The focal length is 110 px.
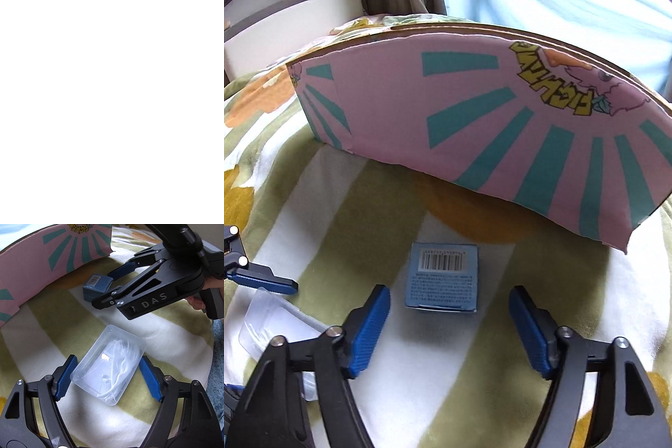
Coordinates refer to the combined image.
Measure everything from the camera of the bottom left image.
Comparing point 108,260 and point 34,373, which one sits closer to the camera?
point 34,373

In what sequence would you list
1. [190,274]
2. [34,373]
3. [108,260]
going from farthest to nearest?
[108,260] > [34,373] > [190,274]

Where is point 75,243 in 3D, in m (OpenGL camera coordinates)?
(-0.060, 0.150, -0.117)

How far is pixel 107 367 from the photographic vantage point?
0.382 feet

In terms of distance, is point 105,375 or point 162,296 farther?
point 105,375

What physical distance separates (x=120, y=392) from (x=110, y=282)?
14.9 cm

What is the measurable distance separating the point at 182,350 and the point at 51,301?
0.212m

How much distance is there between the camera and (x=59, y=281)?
0.520ft

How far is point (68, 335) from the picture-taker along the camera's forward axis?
133 millimetres

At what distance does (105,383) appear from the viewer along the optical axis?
10.5 cm

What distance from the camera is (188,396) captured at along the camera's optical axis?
0.062 meters

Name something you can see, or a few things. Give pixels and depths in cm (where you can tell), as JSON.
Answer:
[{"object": "clear plastic box", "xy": [108, 365]}, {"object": "small blue carton", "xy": [97, 288], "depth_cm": 14.1}]

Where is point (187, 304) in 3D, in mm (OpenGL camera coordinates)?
(145, 57, -161)

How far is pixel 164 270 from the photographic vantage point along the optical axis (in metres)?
0.072

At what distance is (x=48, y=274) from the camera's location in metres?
0.125

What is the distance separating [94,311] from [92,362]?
74mm

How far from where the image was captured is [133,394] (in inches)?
4.02

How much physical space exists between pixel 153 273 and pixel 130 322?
0.080 metres
